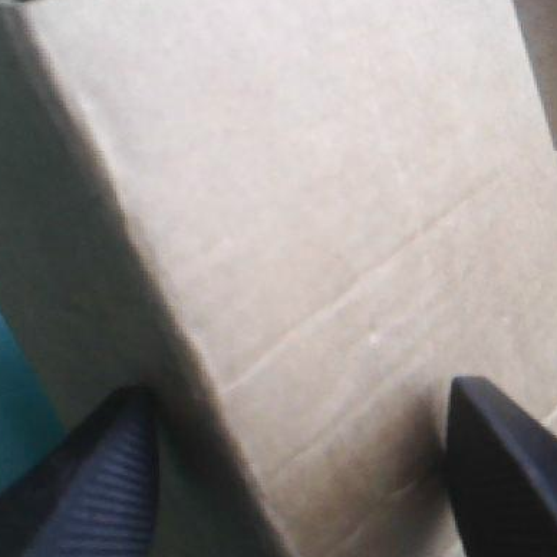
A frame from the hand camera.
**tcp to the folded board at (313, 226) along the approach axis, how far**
0.4 inches

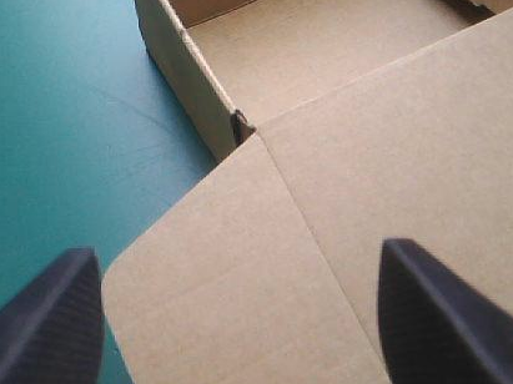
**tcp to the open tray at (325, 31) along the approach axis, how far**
14.1 inches

